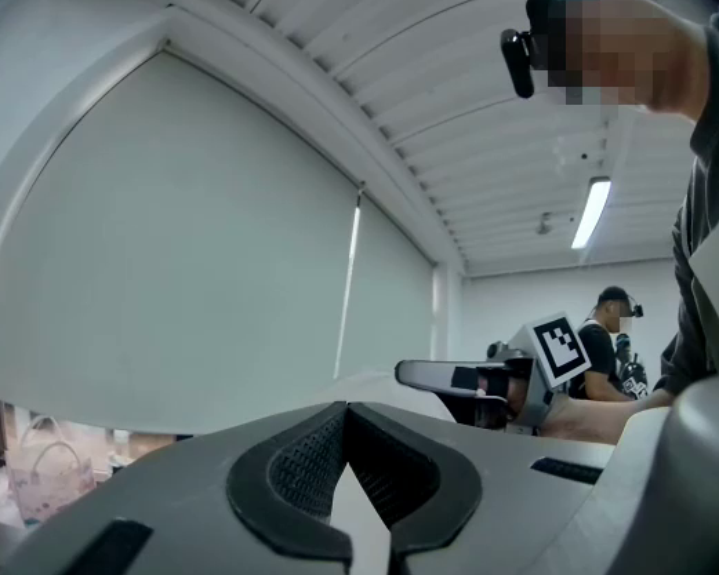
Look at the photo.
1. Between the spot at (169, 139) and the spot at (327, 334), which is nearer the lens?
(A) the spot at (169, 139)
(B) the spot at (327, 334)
(A)
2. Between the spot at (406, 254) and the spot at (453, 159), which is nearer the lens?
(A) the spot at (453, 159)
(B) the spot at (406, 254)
(A)
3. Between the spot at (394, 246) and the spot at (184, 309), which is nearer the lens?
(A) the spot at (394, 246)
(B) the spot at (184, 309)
(B)
